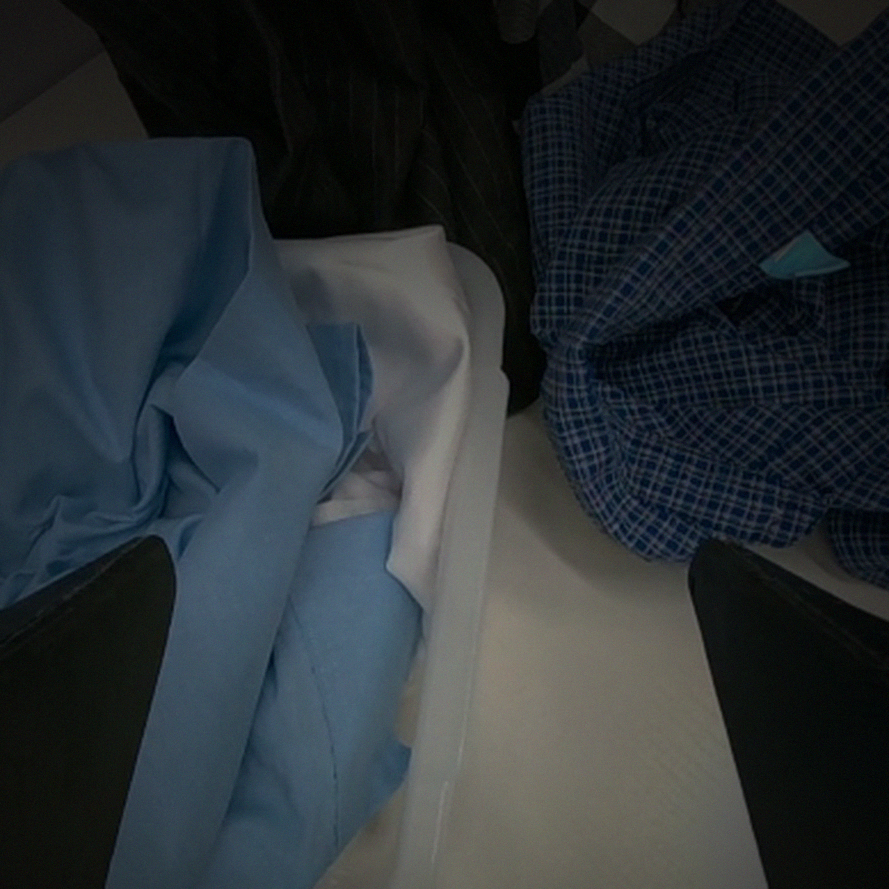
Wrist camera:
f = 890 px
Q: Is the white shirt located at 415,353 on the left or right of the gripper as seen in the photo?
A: Left
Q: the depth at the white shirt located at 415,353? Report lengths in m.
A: Roughly 0.315 m
